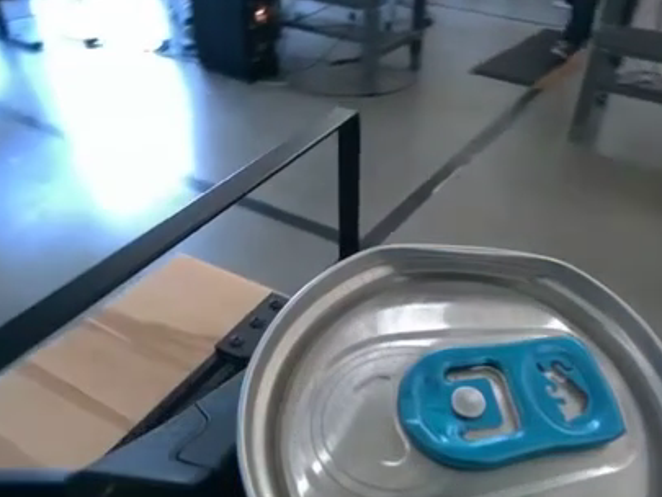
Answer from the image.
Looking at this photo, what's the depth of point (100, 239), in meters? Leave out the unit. 1.91
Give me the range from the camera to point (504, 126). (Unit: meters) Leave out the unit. 2.73
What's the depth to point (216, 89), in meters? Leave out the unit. 3.07
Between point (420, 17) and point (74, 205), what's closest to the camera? point (74, 205)
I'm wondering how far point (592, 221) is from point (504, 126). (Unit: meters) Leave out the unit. 0.89
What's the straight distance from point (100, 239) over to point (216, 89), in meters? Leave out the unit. 1.45
